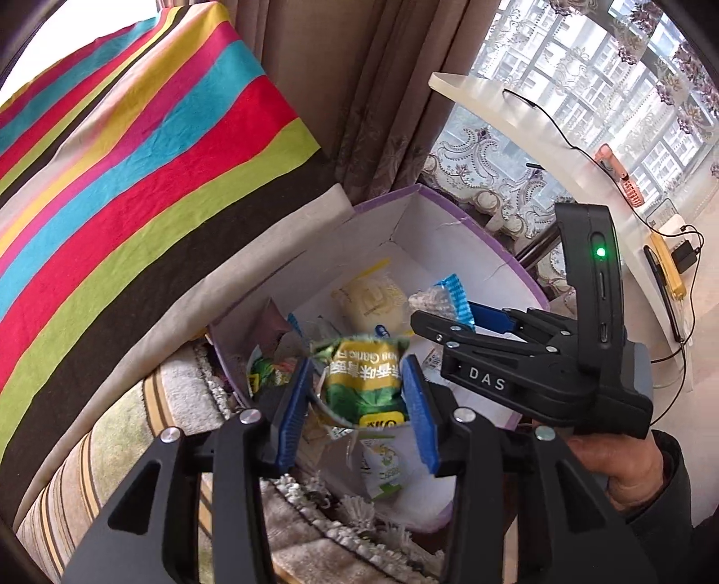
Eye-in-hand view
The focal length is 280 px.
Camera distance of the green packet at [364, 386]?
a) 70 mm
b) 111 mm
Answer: b
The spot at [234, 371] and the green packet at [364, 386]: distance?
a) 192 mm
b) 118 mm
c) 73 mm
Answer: b
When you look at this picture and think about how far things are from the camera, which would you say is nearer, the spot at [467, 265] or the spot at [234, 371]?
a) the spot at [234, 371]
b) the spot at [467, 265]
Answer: a
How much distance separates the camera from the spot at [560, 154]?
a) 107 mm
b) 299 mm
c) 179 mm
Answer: b
